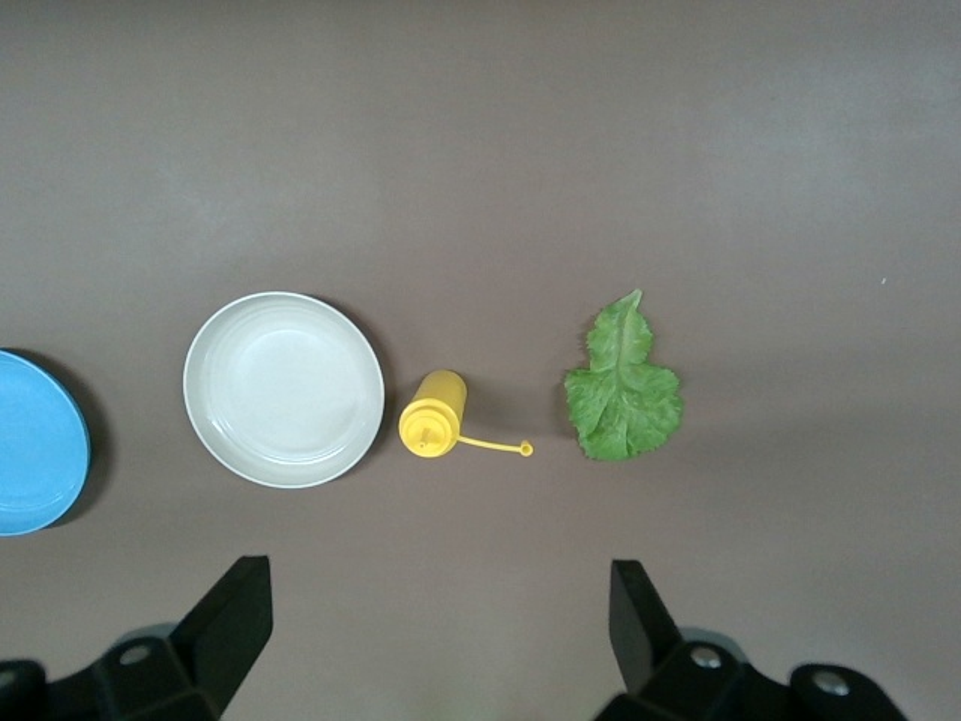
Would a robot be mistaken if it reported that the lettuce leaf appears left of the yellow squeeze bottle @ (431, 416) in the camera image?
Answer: Yes
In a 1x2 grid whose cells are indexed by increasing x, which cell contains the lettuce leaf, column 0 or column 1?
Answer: Column 1
